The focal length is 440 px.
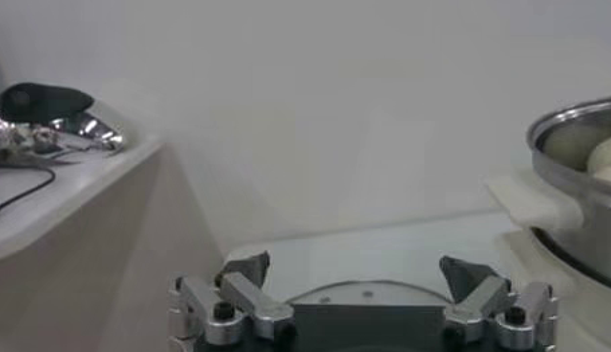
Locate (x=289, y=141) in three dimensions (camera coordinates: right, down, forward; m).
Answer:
(-0.024, -0.053, 0.687)

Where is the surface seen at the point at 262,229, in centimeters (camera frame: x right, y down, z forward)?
(-7.0, 8.7, 74.8)

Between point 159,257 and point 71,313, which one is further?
point 71,313

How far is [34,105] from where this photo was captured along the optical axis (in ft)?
2.085

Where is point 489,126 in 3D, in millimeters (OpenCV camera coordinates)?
(277, -74, 642)

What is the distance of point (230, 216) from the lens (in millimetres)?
747

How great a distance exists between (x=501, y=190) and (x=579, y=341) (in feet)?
0.437

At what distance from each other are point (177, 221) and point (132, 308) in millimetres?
207

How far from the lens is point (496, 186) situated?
351 millimetres

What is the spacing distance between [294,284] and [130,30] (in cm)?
43.4

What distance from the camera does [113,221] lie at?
775 millimetres

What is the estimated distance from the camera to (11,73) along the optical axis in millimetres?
699

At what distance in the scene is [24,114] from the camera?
2.082 ft

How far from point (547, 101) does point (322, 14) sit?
35.1 centimetres

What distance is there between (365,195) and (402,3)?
294 mm

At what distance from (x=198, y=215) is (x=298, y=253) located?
18.8cm

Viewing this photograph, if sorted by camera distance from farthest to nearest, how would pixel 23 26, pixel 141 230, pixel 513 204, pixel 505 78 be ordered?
pixel 141 230 > pixel 23 26 > pixel 505 78 > pixel 513 204

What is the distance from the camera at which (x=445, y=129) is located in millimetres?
651

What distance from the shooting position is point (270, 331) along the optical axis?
0.490ft

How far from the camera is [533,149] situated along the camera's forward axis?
0.338m

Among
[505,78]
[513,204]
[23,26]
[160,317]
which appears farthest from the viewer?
[160,317]

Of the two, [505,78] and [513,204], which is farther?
[505,78]

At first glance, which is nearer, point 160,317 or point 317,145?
point 317,145
